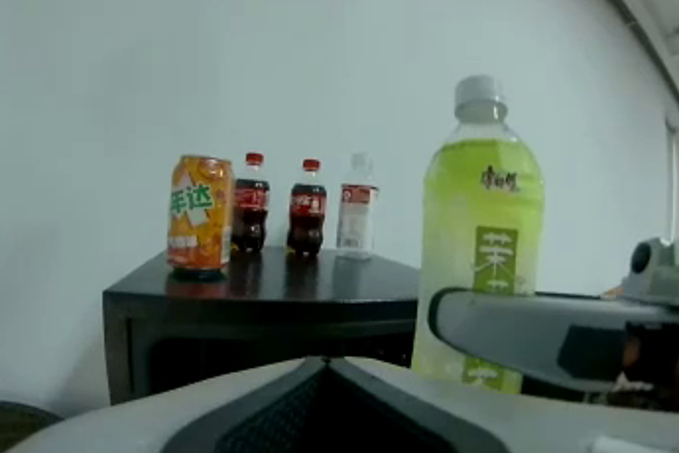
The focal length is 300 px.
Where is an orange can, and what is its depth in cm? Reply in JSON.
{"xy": [199, 225], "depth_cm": 26.6}
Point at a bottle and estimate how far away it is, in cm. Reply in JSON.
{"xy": [485, 180], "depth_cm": 12.8}
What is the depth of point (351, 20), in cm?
65.2
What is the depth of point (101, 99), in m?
0.48
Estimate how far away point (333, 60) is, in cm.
64.1
